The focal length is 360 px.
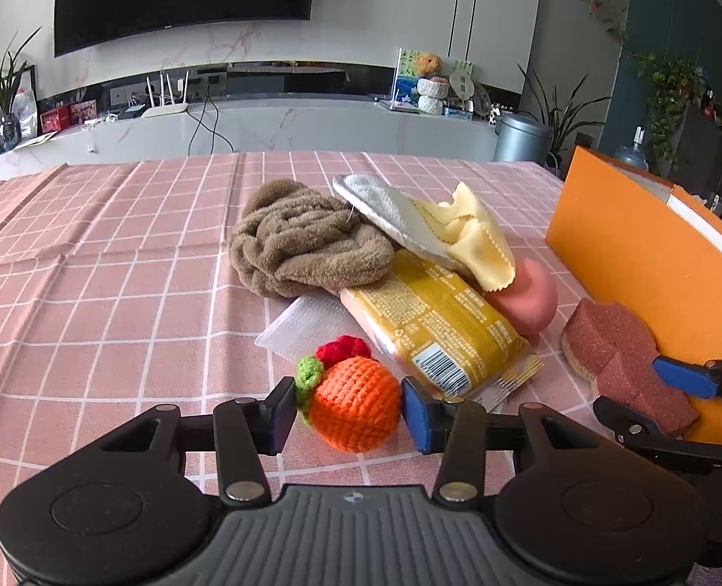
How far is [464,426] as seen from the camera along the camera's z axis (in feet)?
0.277

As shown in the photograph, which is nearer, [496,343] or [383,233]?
[496,343]

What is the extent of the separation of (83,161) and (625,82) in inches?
121.71

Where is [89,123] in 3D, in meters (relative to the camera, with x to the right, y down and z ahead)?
(-1.211, -0.773, 1.149)

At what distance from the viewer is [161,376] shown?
181 millimetres

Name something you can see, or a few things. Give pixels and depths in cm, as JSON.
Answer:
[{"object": "pink soft ball", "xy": [531, 298], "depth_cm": 21.1}, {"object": "brown towel", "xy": [298, 240], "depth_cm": 21.2}, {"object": "orange box", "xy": [643, 267], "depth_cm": 22.8}, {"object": "crocheted orange fruit", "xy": [356, 403], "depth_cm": 12.3}, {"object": "white cloth", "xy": [381, 209], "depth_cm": 21.3}, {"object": "yellow cloth", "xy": [473, 238], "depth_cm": 22.0}]

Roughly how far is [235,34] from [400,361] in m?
1.656

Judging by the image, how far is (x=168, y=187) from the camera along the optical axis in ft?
1.245

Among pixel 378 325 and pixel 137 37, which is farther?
pixel 137 37

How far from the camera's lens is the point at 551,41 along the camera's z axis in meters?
1.452

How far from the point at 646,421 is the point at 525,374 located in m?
0.080

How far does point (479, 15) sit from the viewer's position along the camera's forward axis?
1.328m

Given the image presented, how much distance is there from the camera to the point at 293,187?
27.4 cm

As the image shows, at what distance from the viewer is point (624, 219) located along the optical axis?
9.67 inches

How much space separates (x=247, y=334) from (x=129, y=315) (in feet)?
0.297

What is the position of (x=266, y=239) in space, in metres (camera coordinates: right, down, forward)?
(-0.058, -0.033, 0.217)

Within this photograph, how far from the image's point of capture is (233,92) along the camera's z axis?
1396mm
